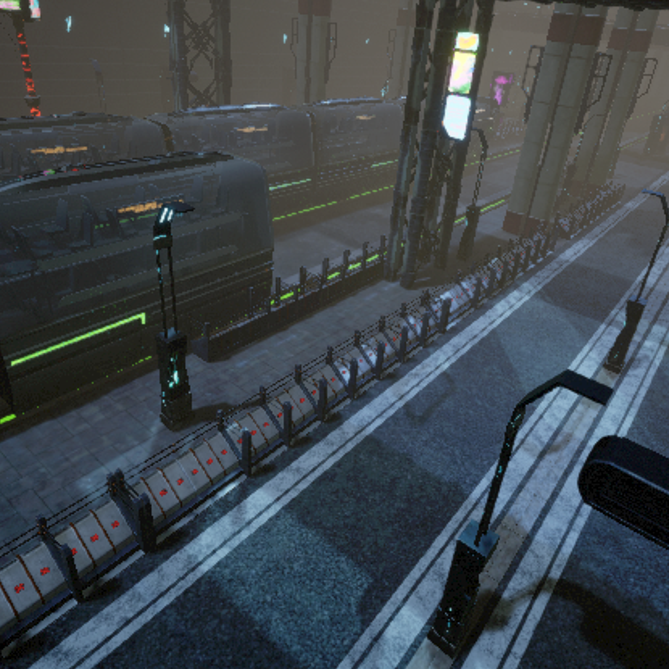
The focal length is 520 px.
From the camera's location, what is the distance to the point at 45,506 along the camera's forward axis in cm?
1084

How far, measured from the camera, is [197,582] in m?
9.68

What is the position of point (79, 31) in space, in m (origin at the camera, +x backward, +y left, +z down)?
(-31.79, 15.81, -19.02)

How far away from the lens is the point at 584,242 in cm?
2595

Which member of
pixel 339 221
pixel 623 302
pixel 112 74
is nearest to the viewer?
pixel 623 302

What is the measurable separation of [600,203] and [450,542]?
2527 centimetres

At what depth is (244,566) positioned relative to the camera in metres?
9.97

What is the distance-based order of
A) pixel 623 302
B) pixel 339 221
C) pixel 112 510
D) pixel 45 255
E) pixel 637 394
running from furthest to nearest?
pixel 339 221, pixel 623 302, pixel 637 394, pixel 45 255, pixel 112 510

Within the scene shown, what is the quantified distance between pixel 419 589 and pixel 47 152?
1691 cm

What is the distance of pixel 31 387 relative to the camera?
41.8 feet

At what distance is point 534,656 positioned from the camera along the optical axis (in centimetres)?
884

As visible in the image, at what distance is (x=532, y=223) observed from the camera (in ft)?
82.1

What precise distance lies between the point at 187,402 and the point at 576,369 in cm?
1160

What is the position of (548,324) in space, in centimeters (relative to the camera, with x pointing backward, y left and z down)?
(-1830, -782, -41)

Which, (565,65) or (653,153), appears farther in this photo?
(653,153)

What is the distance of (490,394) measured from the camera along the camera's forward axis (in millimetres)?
14689

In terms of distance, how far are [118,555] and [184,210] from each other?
20.7 feet

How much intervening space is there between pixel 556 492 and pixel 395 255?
10.7 meters

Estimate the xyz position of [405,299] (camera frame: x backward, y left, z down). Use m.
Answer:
(-19.23, -2.71, -1.41)

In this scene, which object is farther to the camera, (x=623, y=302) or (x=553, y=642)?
(x=623, y=302)

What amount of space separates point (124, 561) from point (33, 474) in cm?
320

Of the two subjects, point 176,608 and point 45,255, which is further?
point 45,255

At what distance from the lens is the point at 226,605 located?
937 cm
